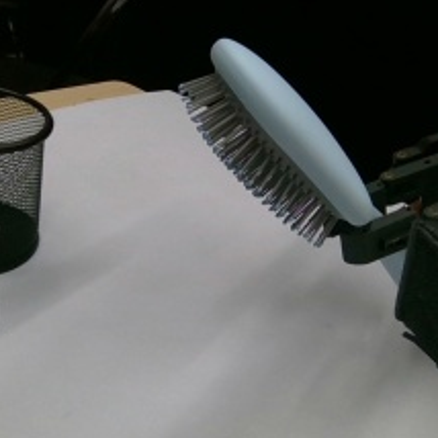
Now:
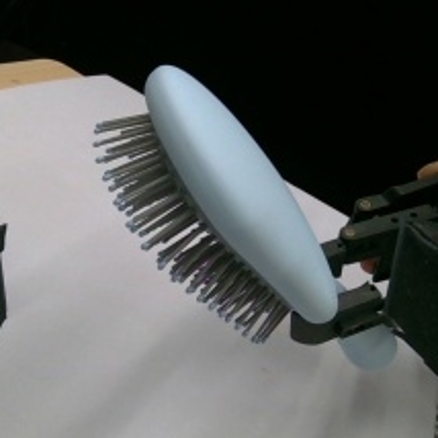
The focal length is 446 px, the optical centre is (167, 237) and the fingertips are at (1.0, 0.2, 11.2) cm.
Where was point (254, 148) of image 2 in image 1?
[291, 90]
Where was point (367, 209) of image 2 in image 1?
[403, 158]
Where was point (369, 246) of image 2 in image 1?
[407, 187]
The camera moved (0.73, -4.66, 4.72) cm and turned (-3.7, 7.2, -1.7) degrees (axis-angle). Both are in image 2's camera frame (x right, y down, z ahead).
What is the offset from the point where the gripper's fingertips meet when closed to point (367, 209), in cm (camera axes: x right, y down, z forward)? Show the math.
In image 1: (403, 158)
Lens distortion: small
Corrected for the turn = (403, 158) rotated by (3.7, -7.2, 1.7) degrees = (340, 139)
Shift in y = 139 - 209 = -70 px
Pixels from centre = 139 - 237 = -98 px
Depth = (focal length * move down - pixels from centre * move ahead) / shift = (446 * (-4.66) - (-98) * 4.72) / (-70) = (-2078.36 - (-462.56)) / (-70) = -1615.8 / (-70) = 23.1 cm
Right of the camera = (x - centre x) * depth / focal length = (367 - 167) * 23.1 / 446 = 10.4 cm
Down from the camera = (y - centre y) * depth / focal length = (209 - 237) * 23.1 / 446 = -1.5 cm
From the fingertips = (right, down, depth) - fingertips = (10.4, -1.5, 23.1) - (1.0, 0.2, 11.2) = (9.4, -1.7, 11.9) cm
Is that point where the fingertips would close? no
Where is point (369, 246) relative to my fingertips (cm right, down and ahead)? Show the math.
In image 1: (407, 187)
Lens distortion: small
Corrected for the turn = (407, 187) rotated by (3.7, -7.2, 1.7) degrees = (342, 167)
Shift in y = 167 - 246 = -79 px
Pixels from centre = 167 - 237 = -70 px
Depth = (focal length * move down - pixels from centre * move ahead) / shift = (446 * (-4.66) - (-70) * 4.72) / (-79) = (-2078.36 - (-330.4)) / (-79) = -1747.96 / (-79) = 22.1 cm
Right of the camera = (x - centre x) * depth / focal length = (369 - 167) * 22.1 / 446 = 10.0 cm
Down from the camera = (y - centre y) * depth / focal length = (246 - 237) * 22.1 / 446 = 0.4 cm
From the fingertips = (right, down, depth) - fingertips = (10.0, 0.4, 22.1) - (1.0, 0.2, 11.2) = (9.0, 0.2, 10.9) cm
Is that point where the fingertips would close? no
